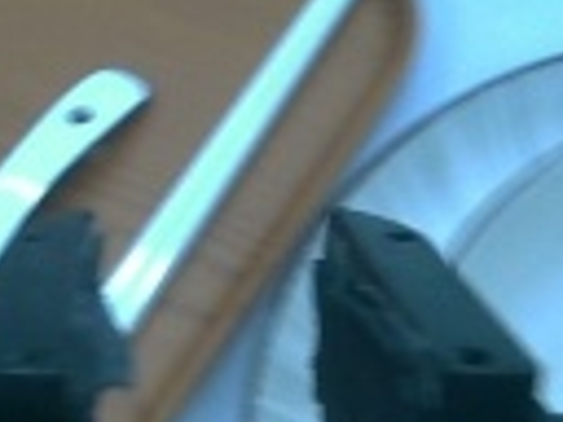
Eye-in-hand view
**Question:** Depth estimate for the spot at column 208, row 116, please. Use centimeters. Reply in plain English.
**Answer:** Measured from the camera, the spot at column 208, row 116 is 24.3 cm away.

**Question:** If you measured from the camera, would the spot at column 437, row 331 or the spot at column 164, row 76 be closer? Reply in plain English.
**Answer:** In the depth comparison of the spot at column 437, row 331 and the spot at column 164, row 76, the closer one is the spot at column 437, row 331.

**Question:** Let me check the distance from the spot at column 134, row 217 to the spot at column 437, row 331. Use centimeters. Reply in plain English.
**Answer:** The spot at column 134, row 217 and the spot at column 437, row 331 are 15.9 cm apart.

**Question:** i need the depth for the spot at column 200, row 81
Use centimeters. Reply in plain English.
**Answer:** The camera is separated from the spot at column 200, row 81 by 24.9 cm.

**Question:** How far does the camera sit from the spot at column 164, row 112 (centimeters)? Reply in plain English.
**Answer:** The distance between the lens and the spot at column 164, row 112 is 24.5 cm.

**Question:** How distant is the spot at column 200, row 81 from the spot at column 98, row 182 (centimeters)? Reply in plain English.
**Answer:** The distance from the spot at column 98, row 182 to the spot at column 200, row 81 is 3.8 cm.

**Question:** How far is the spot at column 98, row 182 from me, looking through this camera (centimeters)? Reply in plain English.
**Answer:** The distance from the camera to the spot at column 98, row 182 is 23.6 cm.

